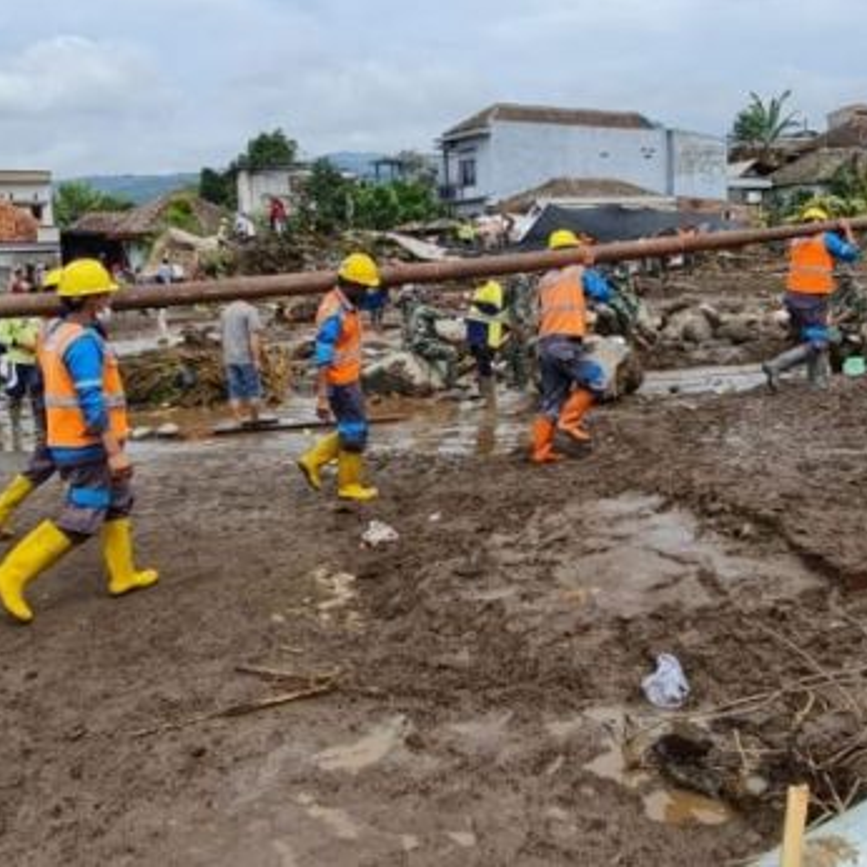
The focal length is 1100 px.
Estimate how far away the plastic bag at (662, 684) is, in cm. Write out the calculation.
Edge pixels: (665, 652), (665, 709)
True size ≈ 20.8 cm
Apparent size = 709 − 652 = 57 px
Depth = focal length × true size ÷ apparent size = 1100 × 20.8 ÷ 57 = 401.4 cm
